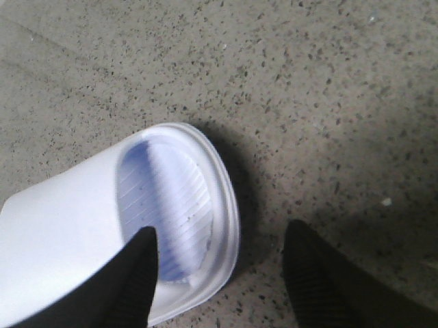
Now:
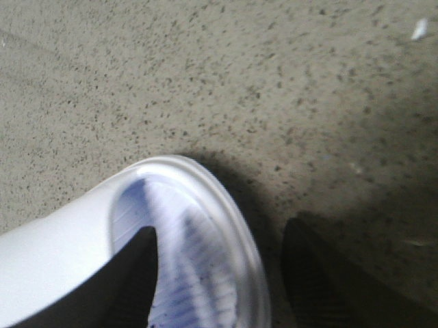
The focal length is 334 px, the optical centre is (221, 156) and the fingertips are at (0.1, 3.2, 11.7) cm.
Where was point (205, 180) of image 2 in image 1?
[200, 141]
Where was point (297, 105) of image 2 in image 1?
[275, 80]
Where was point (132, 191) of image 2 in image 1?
[137, 154]
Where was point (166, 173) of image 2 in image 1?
[167, 133]
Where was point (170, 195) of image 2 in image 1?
[168, 153]
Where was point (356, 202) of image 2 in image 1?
[315, 154]
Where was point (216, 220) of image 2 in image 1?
[205, 173]
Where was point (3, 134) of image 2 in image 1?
[27, 118]
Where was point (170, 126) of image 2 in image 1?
[172, 102]
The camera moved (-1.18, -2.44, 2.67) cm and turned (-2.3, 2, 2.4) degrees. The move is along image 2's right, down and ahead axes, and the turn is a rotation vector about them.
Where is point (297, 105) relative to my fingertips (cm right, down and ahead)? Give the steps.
Match in image 1: (275, 80)
Lens distortion: small
Without the rotation = (275, 80) rotated by (2.3, -2, -2.4) degrees = (260, 64)
Shift in y = 64 − 105 = -41 px
Pixels from centre = 64 − 156 = -92 px
Depth = (focal length × move down − pixels from centre × move ahead) ÷ shift = (334 × (-2.44) − (-92) × 2.67) ÷ (-41) = (-814.96 − (-245.64)) ÷ (-41) = -569.32 ÷ (-41) = 13.9 cm
Right of the camera = (x − centre x) × depth ÷ focal length = (297 − 221) × 13.9 ÷ 334 = 3.2 cm
Down from the camera = (y − centre y) × depth ÷ focal length = (105 − 156) × 13.9 ÷ 334 = -2.1 cm
Offset = (right, down, depth) − fingertips = (3.2, -2.1, 13.9) − (0.1, 3.2, 11.7) = (3.1, -5.3, 2.2) cm
Between the fingers? no
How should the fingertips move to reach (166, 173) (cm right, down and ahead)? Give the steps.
Match in image 1: (167, 133)
Lens distortion: small
Without the rotation = (167, 133) rotated by (2.3, -2, -2.4) degrees = (154, 122)
Shift in y = 122 − 173 = -51 px
Pixels from centre = 122 − 156 = -34 px
Depth = (focal length × move down − pixels from centre × move ahead) ÷ shift = (334 × (-2.44) − (-34) × 2.67) ÷ (-51) = (-814.96 − (-90.78)) ÷ (-51) = -724.18 ÷ (-51) = 14.2 cm
Right of the camera = (x − centre x) × depth ÷ focal length = (166 − 221) × 14.2 ÷ 334 = -2.3 cm
Down from the camera = (y − centre y) × depth ÷ focal length = (173 − 156) × 14.2 ÷ 334 = 0.7 cm
Offset = (right, down, depth) − fingertips = (-2.3, 0.7, 14.2) − (0.1, 3.2, 11.7) = (-2.4, -2.5, 2.5) cm
Between the fingers? no
